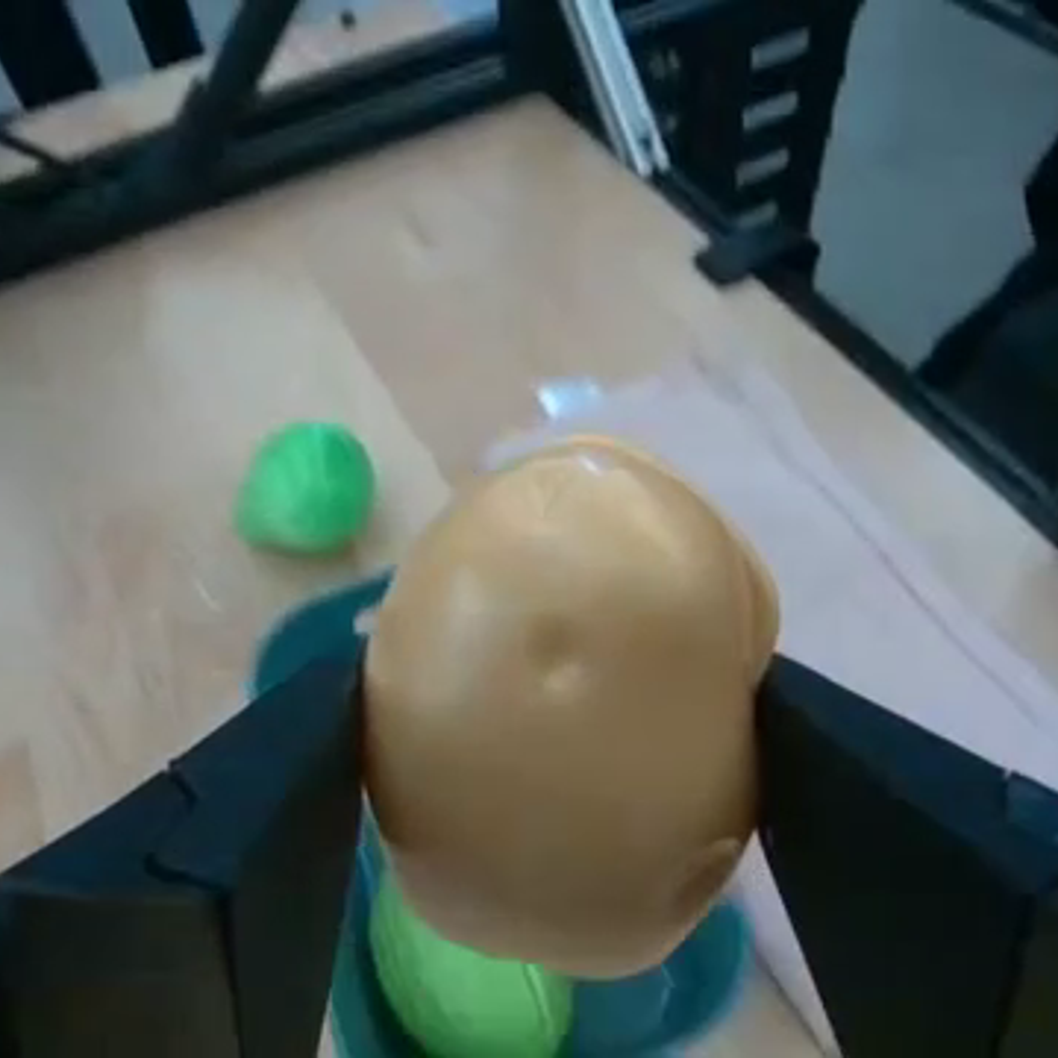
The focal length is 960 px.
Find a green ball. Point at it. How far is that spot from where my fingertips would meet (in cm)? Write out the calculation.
Where the fingertips would meet: pixel (569, 704), depth: about 11.0 cm
Green ball: pixel (307, 495), depth: about 35.9 cm
Forward = object depth - fingertip depth = 35.9 - 11.0 = 24.9 cm
Right of the fingertips: about -7.6 cm
Down from the fingertips: about -3.5 cm
Straight-line distance = sqrt(forward^2 + right^2 + down^2) = sqrt(24.9^2 + (-7.6)^2 + (-3.5)^2) = 26.3 cm
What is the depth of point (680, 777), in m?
0.099
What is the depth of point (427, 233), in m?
0.522
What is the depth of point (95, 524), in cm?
41.6
